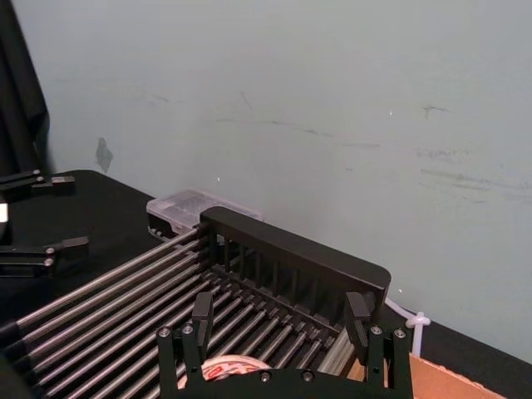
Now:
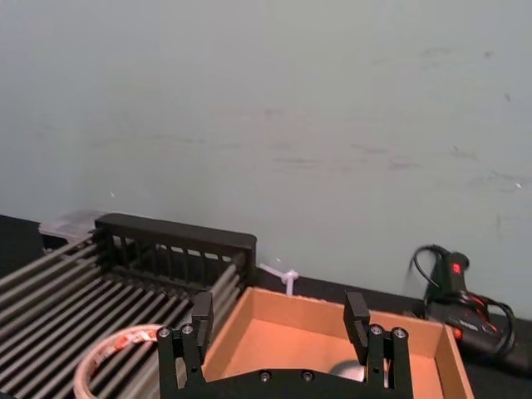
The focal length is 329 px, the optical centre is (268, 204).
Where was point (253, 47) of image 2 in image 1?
[423, 20]
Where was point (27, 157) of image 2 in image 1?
[144, 129]
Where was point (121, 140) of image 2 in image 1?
[236, 123]
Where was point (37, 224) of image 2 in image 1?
[146, 200]
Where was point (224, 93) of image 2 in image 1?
[369, 79]
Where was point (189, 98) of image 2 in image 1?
[323, 82]
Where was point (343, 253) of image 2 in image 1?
[498, 306]
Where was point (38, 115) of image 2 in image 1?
[158, 88]
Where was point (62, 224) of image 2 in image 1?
[168, 206]
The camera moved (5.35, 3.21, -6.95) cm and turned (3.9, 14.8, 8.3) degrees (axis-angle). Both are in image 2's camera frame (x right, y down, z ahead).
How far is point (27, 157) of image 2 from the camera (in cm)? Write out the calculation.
Match in image 1: (144, 129)
Lens distortion: small
Without the rotation = (144, 129) rotated by (-3.9, -14.8, -8.3) degrees = (26, 171)
Parallax in y = 171 - 157 = 14 px
Pixels from centre = 171 - 204 = -33 px
Depth = (focal length · move down - pixels from centre · move ahead) / parallax = (329 · 3.21 - (-33) · (-6.95)) / 14 = (1056.09 - 229.35) / 14 = 826.74 / 14 = 59.1 cm
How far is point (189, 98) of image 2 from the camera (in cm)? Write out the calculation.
Match in image 1: (323, 82)
Lens distortion: small
Without the rotation = (323, 82) rotated by (-3.9, -14.8, -8.3) degrees = (221, 107)
Parallax in x = 221 - 189 = 32 px
Pixels from centre = 221 - 268 = -47 px
Depth = (focal length · move right - pixels from centre · move ahead) / parallax = (329 · 5.35 - (-47) · (-6.95)) / 32 = (1760.15 - 326.65) / 32 = 1433.5 / 32 = 44.8 cm
